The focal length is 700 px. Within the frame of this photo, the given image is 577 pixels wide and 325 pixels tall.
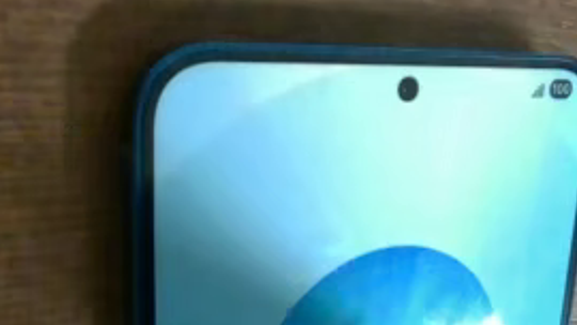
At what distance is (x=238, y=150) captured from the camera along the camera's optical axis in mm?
87

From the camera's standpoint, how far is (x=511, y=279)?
0.357 feet

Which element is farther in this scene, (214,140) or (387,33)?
(387,33)

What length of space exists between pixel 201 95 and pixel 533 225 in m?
0.058

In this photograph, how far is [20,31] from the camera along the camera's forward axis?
0.084 m

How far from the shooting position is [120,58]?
0.294 feet

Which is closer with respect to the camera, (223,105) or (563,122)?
(223,105)

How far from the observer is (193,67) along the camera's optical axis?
83 mm

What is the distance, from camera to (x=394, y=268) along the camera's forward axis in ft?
0.325

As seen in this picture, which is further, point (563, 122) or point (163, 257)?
point (563, 122)

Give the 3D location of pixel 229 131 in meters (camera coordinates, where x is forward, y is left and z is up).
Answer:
(0.086, 0.007, 0.004)

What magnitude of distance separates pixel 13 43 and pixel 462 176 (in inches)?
2.48

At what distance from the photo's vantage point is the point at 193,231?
0.086 meters

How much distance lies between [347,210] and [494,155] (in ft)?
0.083

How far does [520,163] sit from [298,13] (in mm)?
40

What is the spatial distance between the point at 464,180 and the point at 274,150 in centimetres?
3.1

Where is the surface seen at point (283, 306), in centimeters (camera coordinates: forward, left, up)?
(9.3, 0.1, -2.0)

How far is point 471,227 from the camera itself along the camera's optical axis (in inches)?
4.08

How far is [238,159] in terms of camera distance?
8.7 centimetres

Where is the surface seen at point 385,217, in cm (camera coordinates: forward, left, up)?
(9.7, -1.4, -0.8)
